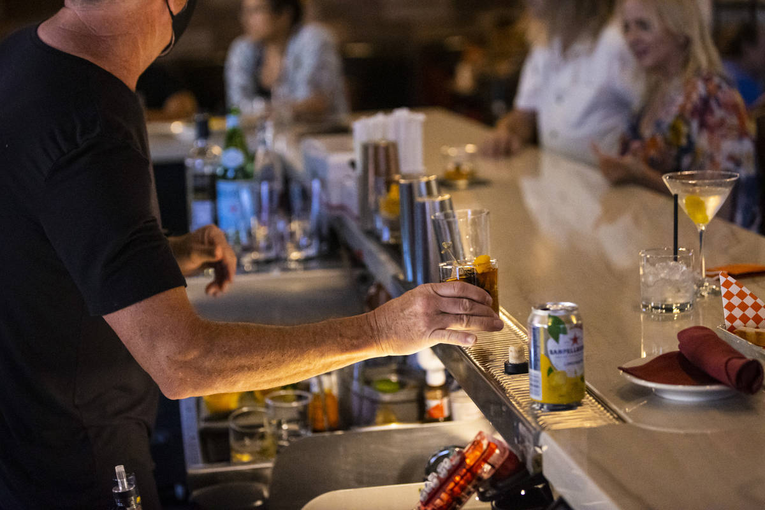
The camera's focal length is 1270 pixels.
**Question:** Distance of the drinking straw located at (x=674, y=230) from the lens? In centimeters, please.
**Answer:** 180.1 centimeters

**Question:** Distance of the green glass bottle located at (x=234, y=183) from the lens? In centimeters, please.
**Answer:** 270.8 centimeters

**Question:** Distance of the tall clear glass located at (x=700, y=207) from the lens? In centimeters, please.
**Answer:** 176.7 centimeters

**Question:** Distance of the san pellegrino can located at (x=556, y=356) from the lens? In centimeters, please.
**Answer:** 136.8 centimeters

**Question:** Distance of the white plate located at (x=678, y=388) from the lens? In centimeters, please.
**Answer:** 138.3 centimeters

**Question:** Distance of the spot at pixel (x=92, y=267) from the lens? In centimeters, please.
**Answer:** 144.1 centimeters

